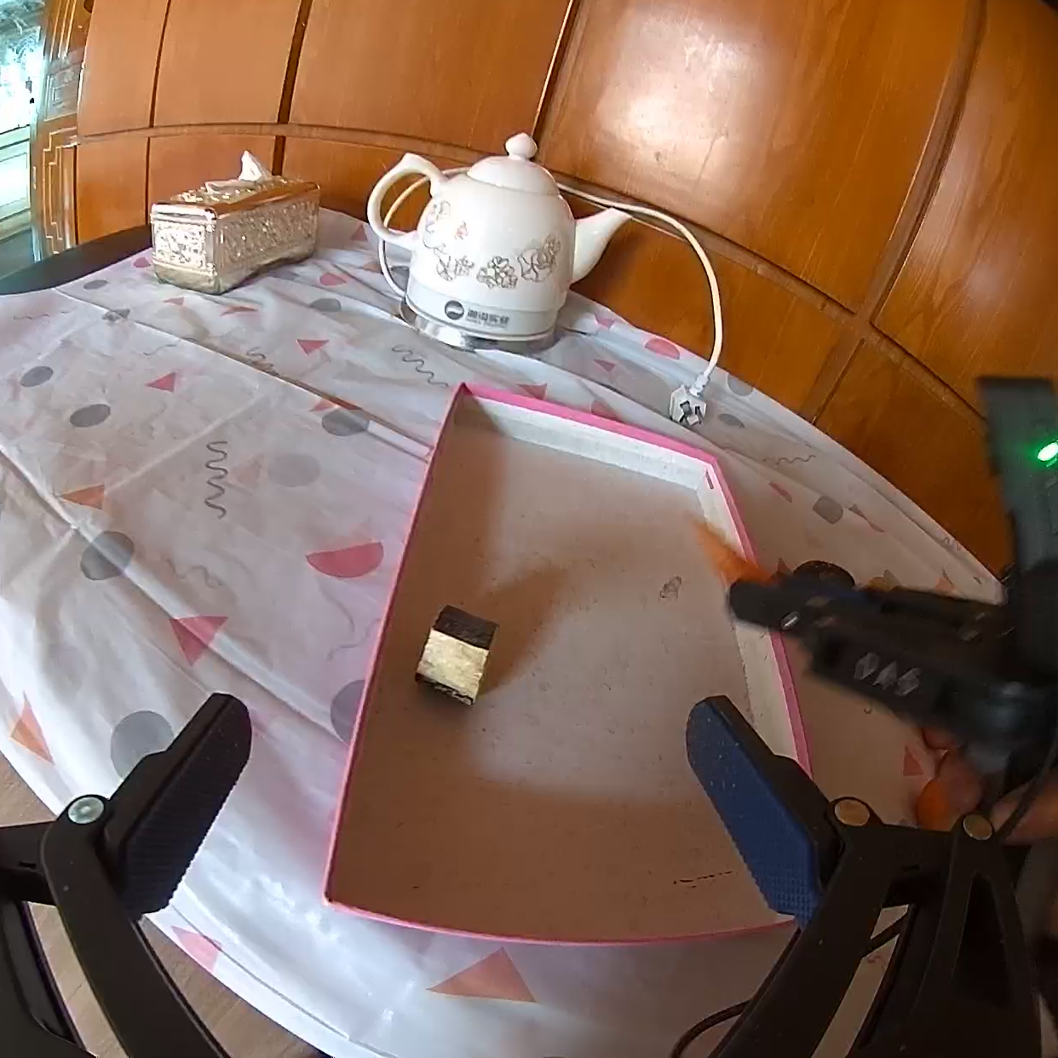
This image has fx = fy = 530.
Question: Held up at the same distance, which would hide a larger area of the wall behind it, the small gold-brown block at [460, 636] or the shallow pink-edged box at [549, 809]? Answer in JSON.
Answer: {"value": "the shallow pink-edged box"}

Question: If you resized a life-size image of the small gold-brown block at [460, 636] to match the actual dimensions of the shallow pink-edged box at [549, 809], would you be enlarging it? Answer in JSON.
Answer: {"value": "yes"}

Question: A gripper starting at the camera moves straight at a fixed speed. Which of the small gold-brown block at [460, 636] or the white kettle takes more time to reach? Answer in JSON.
Answer: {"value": "the white kettle"}

Question: Would the white kettle take up more of the picture if it were relocated to the small gold-brown block at [460, 636]'s position? Answer in JSON.
Answer: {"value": "yes"}

